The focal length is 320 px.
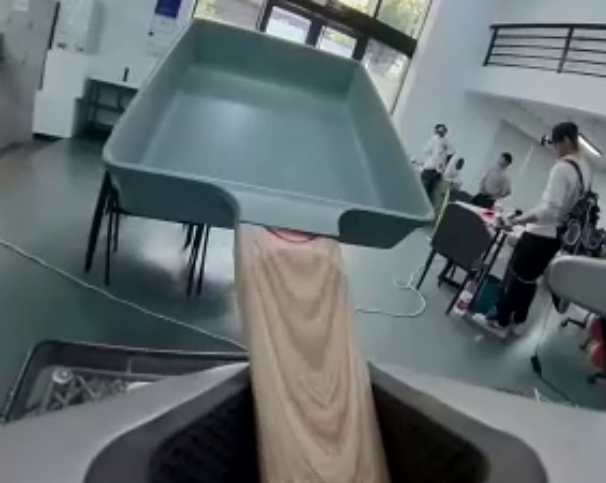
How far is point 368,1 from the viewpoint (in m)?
4.148

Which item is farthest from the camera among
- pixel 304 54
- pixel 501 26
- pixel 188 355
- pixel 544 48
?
pixel 501 26

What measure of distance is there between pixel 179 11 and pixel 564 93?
5308 mm

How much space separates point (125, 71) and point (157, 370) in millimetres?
4280

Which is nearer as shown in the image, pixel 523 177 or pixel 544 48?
pixel 544 48

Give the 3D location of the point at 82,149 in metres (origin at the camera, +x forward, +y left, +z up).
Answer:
(3.246, 2.564, 1.015)

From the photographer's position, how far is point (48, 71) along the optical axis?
9.511 feet

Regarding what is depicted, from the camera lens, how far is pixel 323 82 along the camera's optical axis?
0.201 m

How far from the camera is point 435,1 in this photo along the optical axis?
4196mm

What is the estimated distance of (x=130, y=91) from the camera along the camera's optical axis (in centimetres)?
355.6

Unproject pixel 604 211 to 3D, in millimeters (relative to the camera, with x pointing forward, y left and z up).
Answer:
(5316, -6325, 454)

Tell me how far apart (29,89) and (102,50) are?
101.9 centimetres

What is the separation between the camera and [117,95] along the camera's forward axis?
3.531 meters

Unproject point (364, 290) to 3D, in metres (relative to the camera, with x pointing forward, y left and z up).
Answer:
(2.393, -0.452, -0.372)

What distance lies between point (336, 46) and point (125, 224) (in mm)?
4052

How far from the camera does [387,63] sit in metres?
4.702

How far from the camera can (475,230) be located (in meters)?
2.093

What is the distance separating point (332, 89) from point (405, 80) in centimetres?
554.0

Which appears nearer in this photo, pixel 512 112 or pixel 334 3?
pixel 334 3

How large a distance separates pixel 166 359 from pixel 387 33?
18.097 feet

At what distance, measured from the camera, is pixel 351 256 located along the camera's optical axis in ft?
9.449

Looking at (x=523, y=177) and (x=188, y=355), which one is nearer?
(x=188, y=355)

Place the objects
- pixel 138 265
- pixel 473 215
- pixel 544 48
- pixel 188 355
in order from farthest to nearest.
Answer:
pixel 544 48
pixel 473 215
pixel 138 265
pixel 188 355
